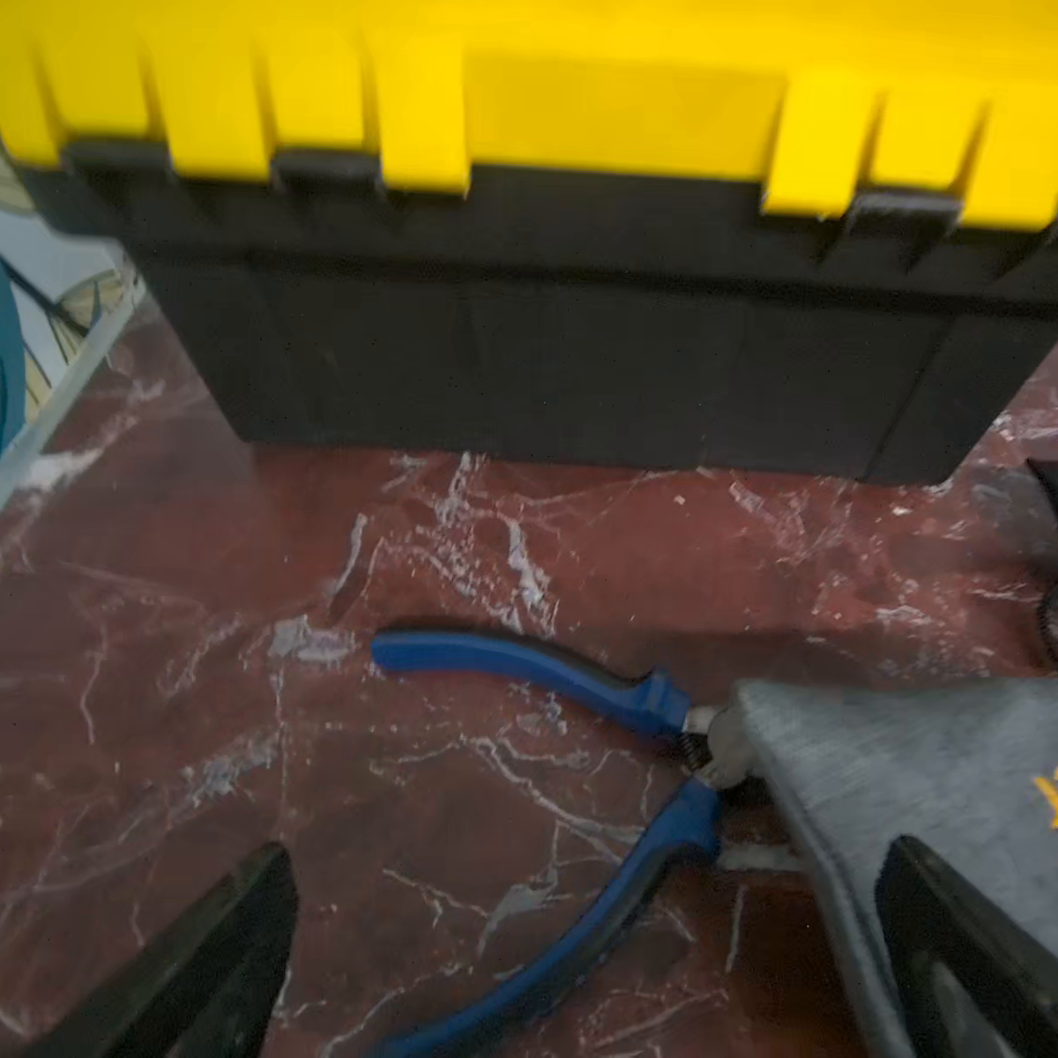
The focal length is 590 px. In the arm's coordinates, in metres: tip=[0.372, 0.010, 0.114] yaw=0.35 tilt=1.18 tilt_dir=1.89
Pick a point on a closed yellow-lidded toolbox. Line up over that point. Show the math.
Closed yellow-lidded toolbox: at (613, 93)
Spot straight below the gripper: (565, 941)
Error right in the picture ≈ 0.003 m
Error up in the picture ≈ 0.148 m
Picture right, in the arm's axes = (cos(yaw), sin(yaw)) = (cos(0.35), sin(0.35)) = (0.939, 0.343)
Picture up, in the arm's axes = (-sin(yaw), cos(yaw)) = (-0.343, 0.939)
Move = error right * picture right + error up * picture up = 0.003 * (0.939, 0.343) + 0.148 * (-0.343, 0.939) = (-0.048, 0.140) m
Target = tip + move = (0.372, 0.010) + (-0.048, 0.140) = (0.324, 0.150) m
Length of the move = sqrt((-0.048)^2 + 0.140^2) = 0.148 m
Lined up to begin with (within 0.02 m)? 0.148 >= 0.02, so no
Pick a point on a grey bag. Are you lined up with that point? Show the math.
Grey bag: at (1024, 823)
Spot straight below the gripper: (565, 941)
Error right in the picture ≈ 0.094 m
Error up in the picture ≈ 0.013 m
Picture right, in the arm's axes = (cos(yaw), sin(yaw)) = (cos(0.35), sin(0.35)) = (0.939, 0.343)
Picture up, in the arm's axes = (-sin(yaw), cos(yaw)) = (-0.343, 0.939)
Move = error right * picture right + error up * picture up = 0.094 * (0.939, 0.343) + 0.013 * (-0.343, 0.939) = (0.084, 0.044) m
Target = tip + move = (0.372, 0.010) + (0.084, 0.044) = (0.456, 0.054) m
Length of the move = sqrt(0.084^2 + 0.044^2) = 0.095 m
Lined up (within 0.02 m)? 0.095 >= 0.02, so no
